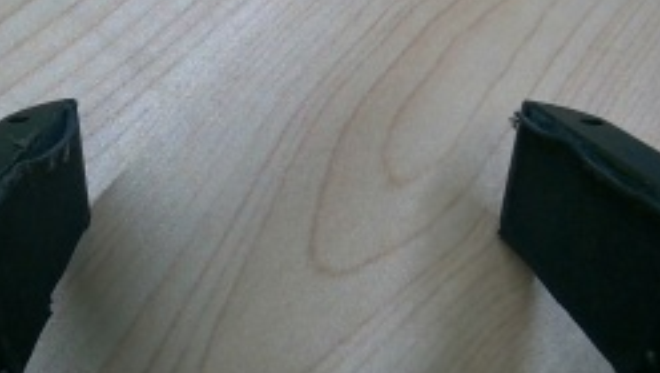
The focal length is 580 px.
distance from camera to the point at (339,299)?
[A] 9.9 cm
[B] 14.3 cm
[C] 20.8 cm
A
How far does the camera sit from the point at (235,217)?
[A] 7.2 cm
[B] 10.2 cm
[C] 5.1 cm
B
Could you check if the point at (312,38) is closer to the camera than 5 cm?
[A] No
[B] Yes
A
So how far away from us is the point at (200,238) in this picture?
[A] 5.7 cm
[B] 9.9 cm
B
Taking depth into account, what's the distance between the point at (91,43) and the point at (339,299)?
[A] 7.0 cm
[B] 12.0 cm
A
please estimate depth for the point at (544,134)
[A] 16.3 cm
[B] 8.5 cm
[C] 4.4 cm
B
